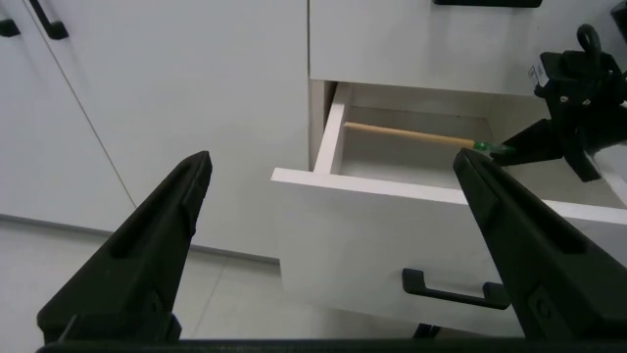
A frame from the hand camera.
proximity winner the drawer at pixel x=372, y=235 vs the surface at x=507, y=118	the drawer at pixel x=372, y=235
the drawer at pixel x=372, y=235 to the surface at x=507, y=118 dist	42.0 centimeters
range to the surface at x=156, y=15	40.7 centimeters
